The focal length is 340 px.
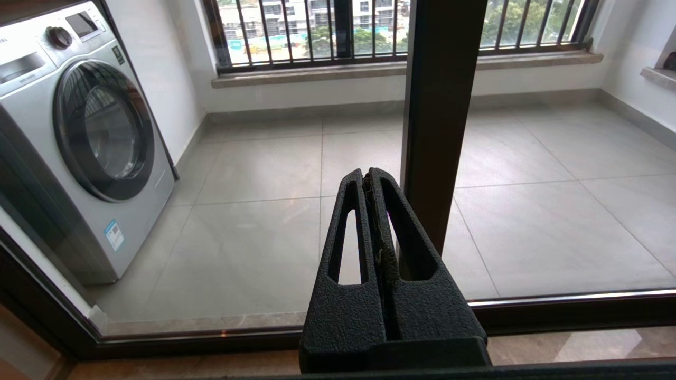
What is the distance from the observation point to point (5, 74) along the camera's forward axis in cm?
80.6

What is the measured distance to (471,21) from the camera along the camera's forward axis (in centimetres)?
43.5
